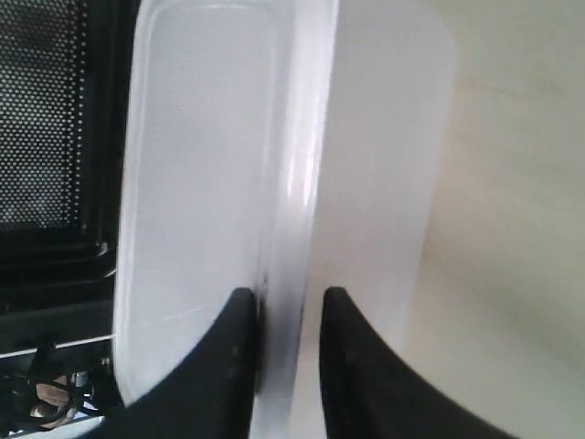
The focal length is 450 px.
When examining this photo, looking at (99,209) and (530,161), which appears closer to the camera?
(530,161)

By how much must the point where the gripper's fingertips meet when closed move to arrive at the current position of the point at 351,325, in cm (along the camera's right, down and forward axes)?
(1.3, -0.6, -2.5)

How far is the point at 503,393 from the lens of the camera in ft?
0.415

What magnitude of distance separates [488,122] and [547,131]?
0.016m

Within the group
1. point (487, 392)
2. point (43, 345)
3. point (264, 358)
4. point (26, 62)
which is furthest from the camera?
point (43, 345)

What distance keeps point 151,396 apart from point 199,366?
1.1 centimetres

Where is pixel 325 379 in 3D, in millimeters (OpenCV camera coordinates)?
(7, 38, 97)

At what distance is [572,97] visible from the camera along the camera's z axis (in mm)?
108

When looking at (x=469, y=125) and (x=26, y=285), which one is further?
(x=26, y=285)

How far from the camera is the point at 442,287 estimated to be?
142mm

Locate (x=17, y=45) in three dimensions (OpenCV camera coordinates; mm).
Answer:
(-129, -73, 214)

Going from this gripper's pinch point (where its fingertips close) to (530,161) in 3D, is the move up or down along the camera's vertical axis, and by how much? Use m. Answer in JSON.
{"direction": "up", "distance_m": 0.042}

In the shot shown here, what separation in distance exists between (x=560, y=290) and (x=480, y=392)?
1.62 inches

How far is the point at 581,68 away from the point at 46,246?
261 mm

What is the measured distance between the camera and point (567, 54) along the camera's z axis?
10.9 centimetres

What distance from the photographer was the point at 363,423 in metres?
0.062

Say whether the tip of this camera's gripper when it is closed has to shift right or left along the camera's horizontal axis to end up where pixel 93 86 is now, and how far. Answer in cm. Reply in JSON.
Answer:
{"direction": "left", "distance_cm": 10.1}

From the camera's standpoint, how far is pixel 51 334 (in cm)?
26.0

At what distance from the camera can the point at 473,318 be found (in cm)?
13.3

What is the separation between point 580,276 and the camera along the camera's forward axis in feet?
0.356

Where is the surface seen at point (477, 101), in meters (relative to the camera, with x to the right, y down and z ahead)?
(0.053, -0.028, 0.129)

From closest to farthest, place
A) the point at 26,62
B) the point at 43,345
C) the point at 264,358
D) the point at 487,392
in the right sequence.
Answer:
1. the point at 264,358
2. the point at 487,392
3. the point at 26,62
4. the point at 43,345

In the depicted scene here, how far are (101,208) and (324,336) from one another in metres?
0.203

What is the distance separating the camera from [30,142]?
236 millimetres

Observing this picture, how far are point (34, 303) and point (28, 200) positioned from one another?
5.6 centimetres

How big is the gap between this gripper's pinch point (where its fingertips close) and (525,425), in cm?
6.9

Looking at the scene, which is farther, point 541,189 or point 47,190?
point 47,190
